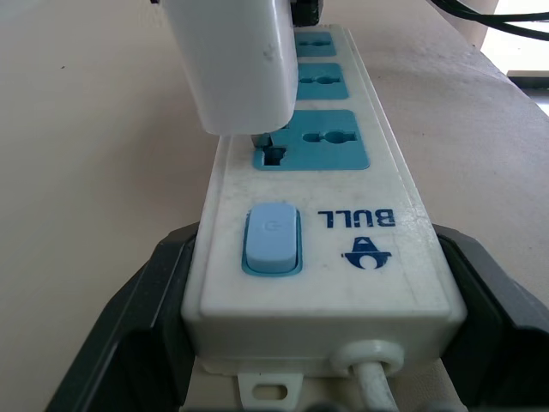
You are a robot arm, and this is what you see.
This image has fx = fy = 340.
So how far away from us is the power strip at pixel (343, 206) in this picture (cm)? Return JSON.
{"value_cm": 8}
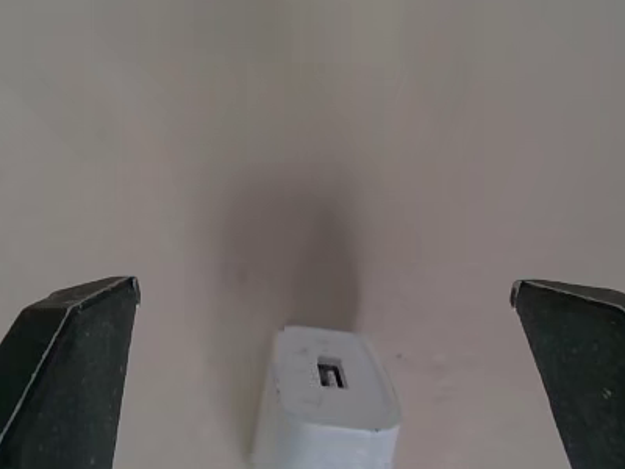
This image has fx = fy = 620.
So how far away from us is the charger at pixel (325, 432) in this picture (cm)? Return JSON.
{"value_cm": 11}
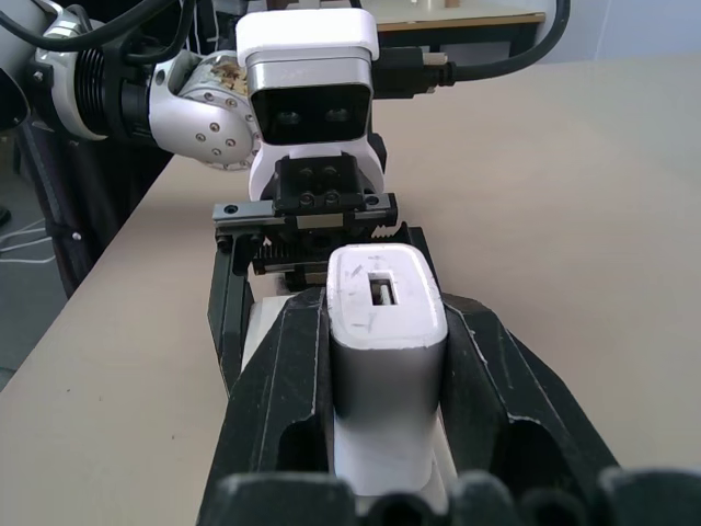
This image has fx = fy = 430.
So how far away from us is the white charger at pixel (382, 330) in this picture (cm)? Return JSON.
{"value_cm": 8}
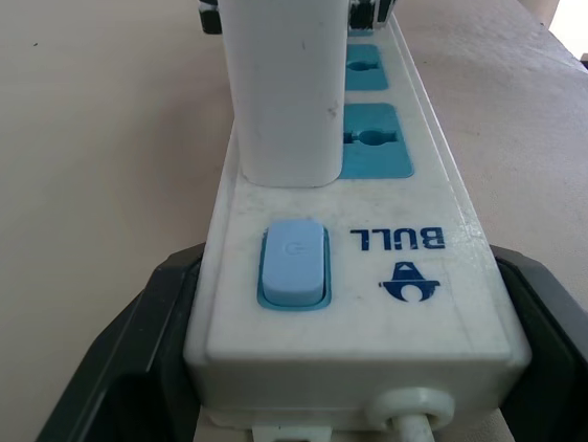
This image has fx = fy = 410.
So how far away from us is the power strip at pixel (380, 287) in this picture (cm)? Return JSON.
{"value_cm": 7}
